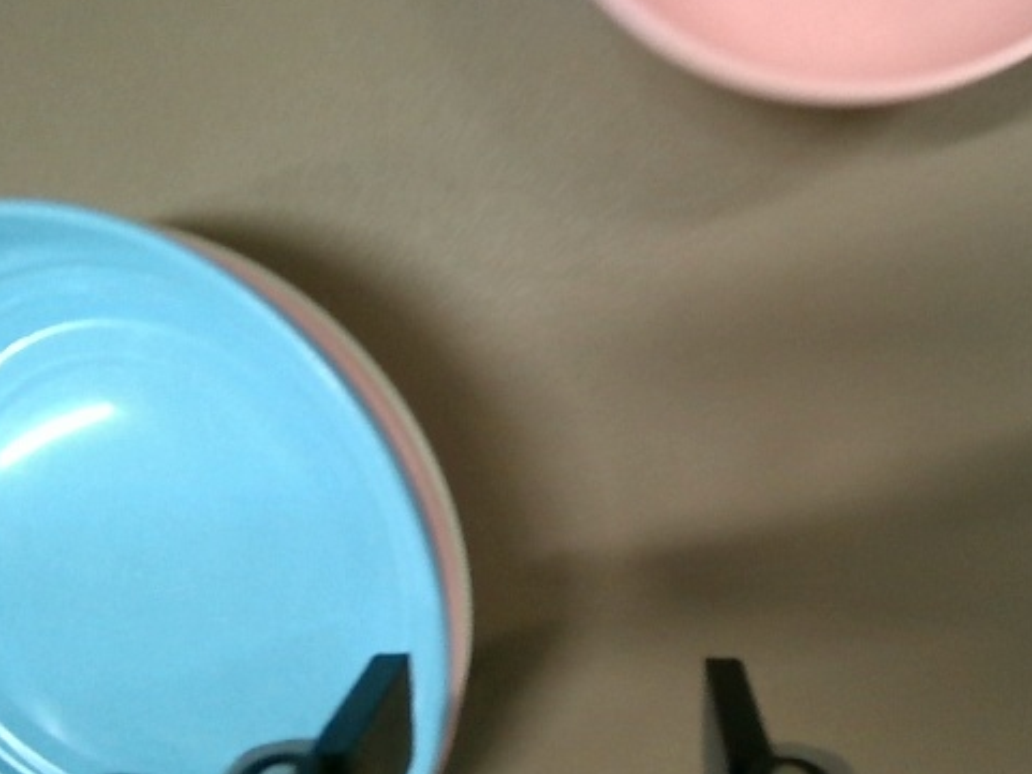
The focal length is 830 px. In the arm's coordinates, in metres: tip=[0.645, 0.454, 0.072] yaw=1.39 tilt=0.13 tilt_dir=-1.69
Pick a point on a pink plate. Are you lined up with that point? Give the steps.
Pink plate: pixel (434, 526)
Spot straight below the gripper: (607, 583)
Offset right in the picture ≈ -0.036 m
Offset up in the picture ≈ 0.026 m
Picture right, in the arm's axes = (cos(yaw), sin(yaw)) = (cos(1.39), sin(1.39)) = (0.180, 0.984)
Picture up, in the arm's axes = (-sin(yaw), cos(yaw)) = (-0.984, 0.180)
Move = offset right × picture right + offset up × picture up = -0.036 × (0.180, 0.984) + 0.026 × (-0.984, 0.180) = (-0.032, -0.031) m
Goal = tip + move = (0.645, 0.454) + (-0.032, -0.031) = (0.613, 0.423) m
Distance to move = √((-0.032)² + (-0.031)²) = 0.045 m
Lined up (within 0.02 m)? 0.045 ≥ 0.02, so no
